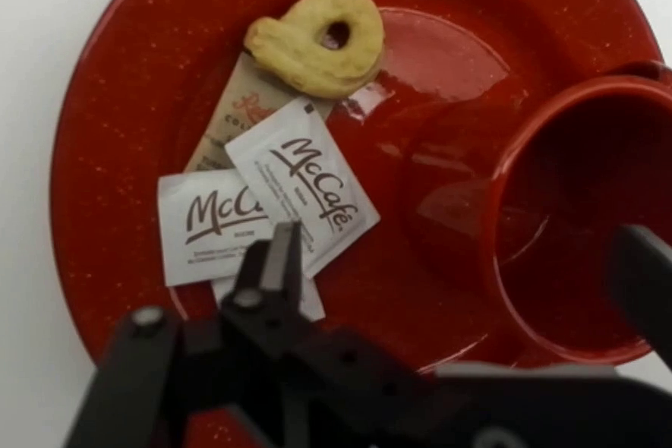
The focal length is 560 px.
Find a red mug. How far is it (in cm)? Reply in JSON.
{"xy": [525, 181], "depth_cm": 25.4}
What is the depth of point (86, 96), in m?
0.194
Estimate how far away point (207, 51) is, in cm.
21.0
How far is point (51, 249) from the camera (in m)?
0.217
